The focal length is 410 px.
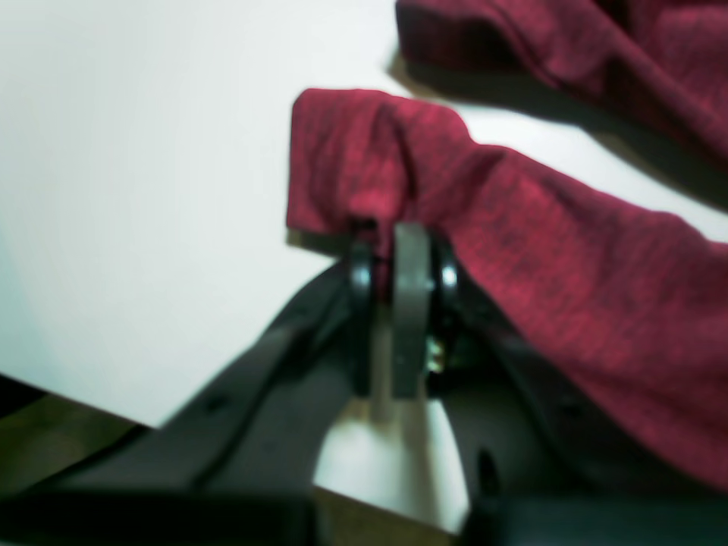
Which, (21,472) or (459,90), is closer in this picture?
(459,90)

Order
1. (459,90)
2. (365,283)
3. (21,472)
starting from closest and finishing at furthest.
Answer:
(365,283)
(459,90)
(21,472)

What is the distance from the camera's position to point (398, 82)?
13.4 centimetres

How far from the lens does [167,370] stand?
141 mm

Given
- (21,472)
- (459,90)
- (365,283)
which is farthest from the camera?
(21,472)

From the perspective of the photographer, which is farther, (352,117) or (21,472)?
(21,472)

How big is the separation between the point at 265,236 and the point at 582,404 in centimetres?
10.3

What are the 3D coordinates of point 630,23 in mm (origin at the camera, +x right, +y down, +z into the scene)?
(83, -77, 122)

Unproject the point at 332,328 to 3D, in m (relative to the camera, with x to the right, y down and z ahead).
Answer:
(-0.006, 0.012, 0.088)

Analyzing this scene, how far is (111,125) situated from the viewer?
0.141 meters

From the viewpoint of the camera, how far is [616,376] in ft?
0.398

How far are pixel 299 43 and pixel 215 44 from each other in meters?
0.027

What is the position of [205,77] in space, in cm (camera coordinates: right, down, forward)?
(-5.1, -6.4, 13.8)

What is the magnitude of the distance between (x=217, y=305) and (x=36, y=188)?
7.3cm

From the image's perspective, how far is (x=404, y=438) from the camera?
12.7 cm

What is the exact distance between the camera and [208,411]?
6.3 centimetres

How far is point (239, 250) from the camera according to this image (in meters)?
0.136

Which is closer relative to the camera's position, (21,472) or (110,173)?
(110,173)

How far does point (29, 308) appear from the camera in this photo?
14.5cm

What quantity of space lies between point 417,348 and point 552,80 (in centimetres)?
9.5

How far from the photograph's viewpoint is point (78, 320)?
0.143 meters

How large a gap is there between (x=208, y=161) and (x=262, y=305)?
0.049 meters

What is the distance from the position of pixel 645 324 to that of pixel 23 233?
0.669 feet
